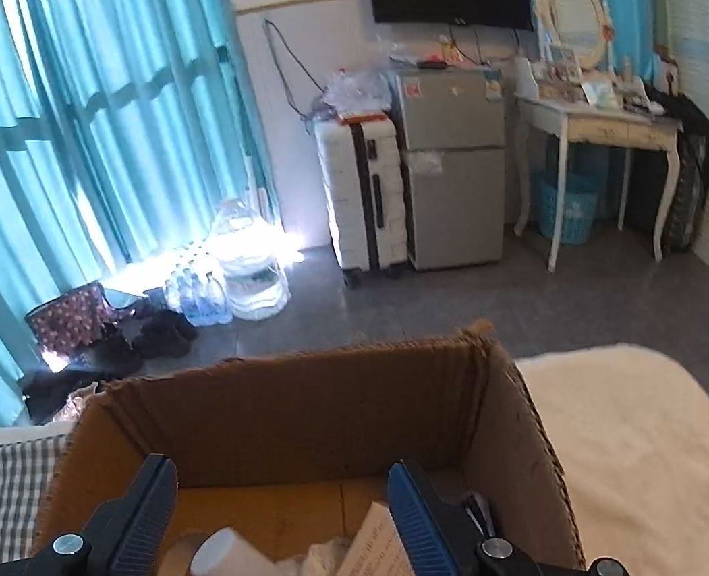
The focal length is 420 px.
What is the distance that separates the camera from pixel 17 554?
24.4 cm

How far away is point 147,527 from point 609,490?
0.351m

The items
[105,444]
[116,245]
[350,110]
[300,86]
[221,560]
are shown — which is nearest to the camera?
[221,560]

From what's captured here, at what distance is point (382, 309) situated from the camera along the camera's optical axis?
4.947ft

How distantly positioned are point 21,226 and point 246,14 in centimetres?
124.0

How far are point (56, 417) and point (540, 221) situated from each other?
214.2cm

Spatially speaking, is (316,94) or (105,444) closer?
(105,444)

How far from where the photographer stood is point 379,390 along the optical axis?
0.821ft

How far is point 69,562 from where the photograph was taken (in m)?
0.050

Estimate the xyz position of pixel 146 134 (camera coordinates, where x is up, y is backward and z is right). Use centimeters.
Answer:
(73.6, -162.7, -89.7)

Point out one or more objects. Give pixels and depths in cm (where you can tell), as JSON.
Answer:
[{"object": "tape roll", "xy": [177, 568], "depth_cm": 23.7}, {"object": "white bed", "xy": [642, 497]}, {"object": "small fridge", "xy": [453, 173], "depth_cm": 143.6}, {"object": "dressing table", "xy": [602, 126], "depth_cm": 131.0}, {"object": "open cardboard box", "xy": [507, 436], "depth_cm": 21.3}, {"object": "white suitcase", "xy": [365, 200], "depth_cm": 147.2}]

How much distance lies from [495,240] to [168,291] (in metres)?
1.302

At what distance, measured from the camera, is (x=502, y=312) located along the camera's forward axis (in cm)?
142.7

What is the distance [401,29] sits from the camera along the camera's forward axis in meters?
1.467

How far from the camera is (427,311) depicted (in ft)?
4.826

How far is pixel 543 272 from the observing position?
5.290 feet

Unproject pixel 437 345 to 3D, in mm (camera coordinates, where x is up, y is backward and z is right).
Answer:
(-32, -235, 48)

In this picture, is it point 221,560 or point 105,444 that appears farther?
point 105,444
